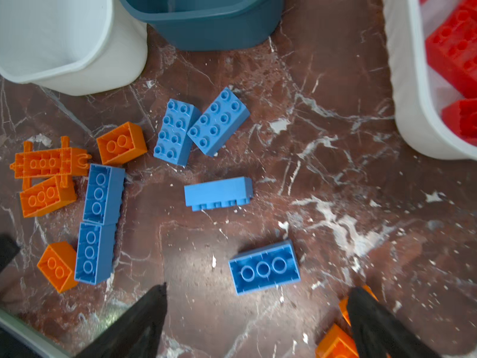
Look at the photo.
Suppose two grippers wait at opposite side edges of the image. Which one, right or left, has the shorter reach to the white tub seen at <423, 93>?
right

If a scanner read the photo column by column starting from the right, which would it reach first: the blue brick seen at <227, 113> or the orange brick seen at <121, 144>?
the blue brick

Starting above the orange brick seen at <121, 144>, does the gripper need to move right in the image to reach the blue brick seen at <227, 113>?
yes

